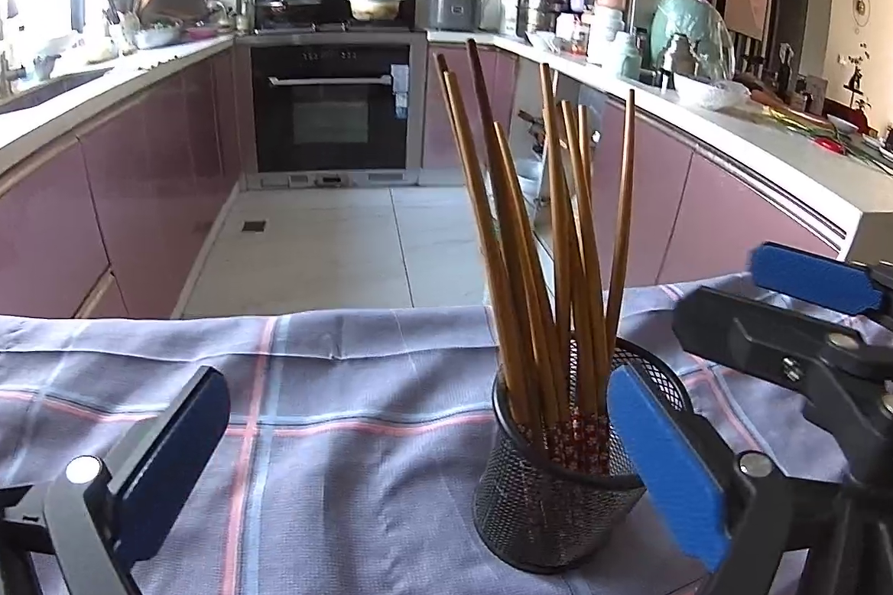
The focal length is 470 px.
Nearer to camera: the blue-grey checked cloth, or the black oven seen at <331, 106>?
The nearer one is the blue-grey checked cloth.
